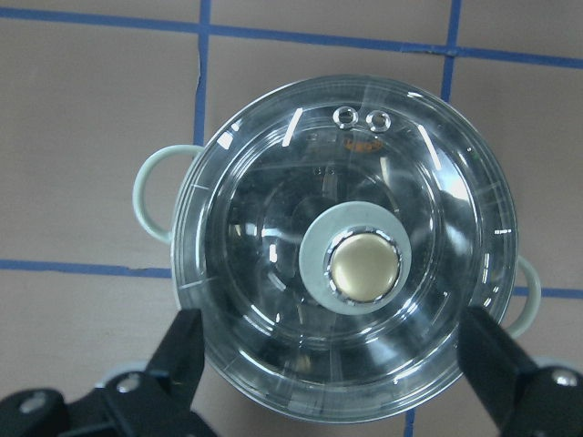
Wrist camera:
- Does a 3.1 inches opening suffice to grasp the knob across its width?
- yes
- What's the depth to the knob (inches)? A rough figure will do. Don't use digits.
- nine inches
